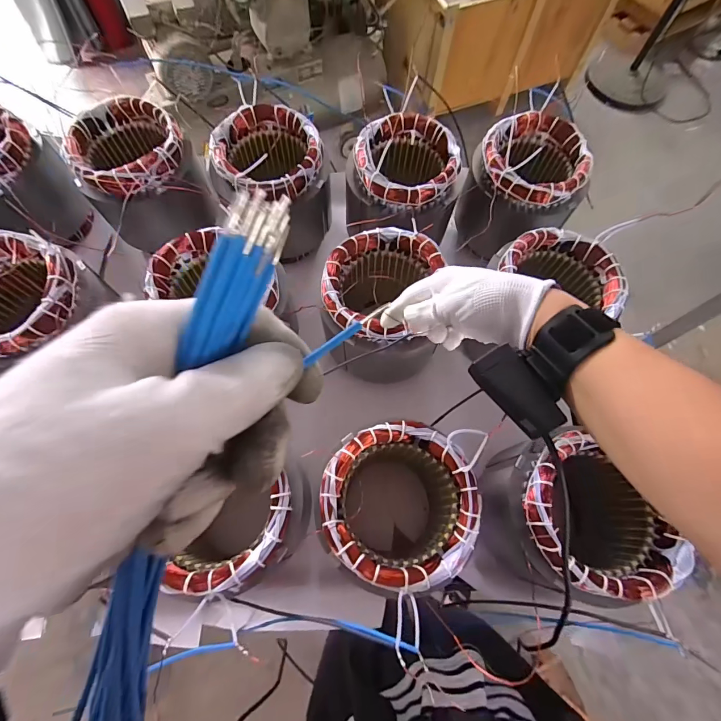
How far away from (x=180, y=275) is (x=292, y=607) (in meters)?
0.400

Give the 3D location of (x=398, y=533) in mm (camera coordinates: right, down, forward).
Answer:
(47, 213, 465)

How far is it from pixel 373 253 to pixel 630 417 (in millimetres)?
320

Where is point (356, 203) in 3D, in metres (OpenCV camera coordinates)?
(-0.006, -0.211, 0.509)

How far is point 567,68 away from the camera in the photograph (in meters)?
1.982

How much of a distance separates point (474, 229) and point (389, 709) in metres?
0.597

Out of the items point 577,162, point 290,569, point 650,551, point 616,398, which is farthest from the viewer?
point 577,162

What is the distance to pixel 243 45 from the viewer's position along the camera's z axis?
1.378 m

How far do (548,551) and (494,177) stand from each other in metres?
0.430

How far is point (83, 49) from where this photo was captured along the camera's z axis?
1985 millimetres

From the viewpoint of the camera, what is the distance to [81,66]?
200.4 centimetres

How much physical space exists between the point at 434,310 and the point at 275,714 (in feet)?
4.610

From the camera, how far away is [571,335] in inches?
9.94

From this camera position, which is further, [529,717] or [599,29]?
[599,29]

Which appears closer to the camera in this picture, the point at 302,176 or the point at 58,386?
the point at 58,386

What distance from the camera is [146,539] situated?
111 millimetres

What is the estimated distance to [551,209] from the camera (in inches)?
19.86

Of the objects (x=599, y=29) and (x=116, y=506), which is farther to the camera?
(x=599, y=29)

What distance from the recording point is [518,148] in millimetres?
548

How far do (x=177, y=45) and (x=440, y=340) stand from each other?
145.0 centimetres

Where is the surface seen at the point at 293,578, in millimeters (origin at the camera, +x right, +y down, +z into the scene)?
(-78, 251, 435)

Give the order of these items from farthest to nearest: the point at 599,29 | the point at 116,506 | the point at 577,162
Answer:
the point at 599,29 → the point at 577,162 → the point at 116,506

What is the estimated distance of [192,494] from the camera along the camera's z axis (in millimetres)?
116
